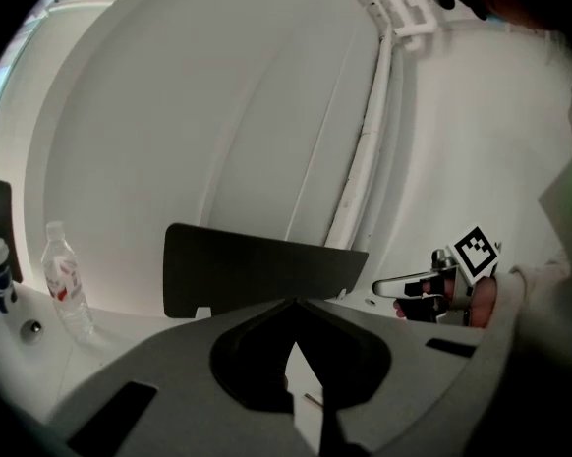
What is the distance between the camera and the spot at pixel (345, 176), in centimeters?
65.1 cm.
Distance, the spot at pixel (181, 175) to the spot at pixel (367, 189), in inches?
26.8 in.
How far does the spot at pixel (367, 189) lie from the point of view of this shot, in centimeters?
60.0 cm.
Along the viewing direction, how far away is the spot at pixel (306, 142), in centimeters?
48.7 cm.
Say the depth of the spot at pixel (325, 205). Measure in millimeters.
634 mm.
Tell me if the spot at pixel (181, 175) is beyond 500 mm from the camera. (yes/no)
No.
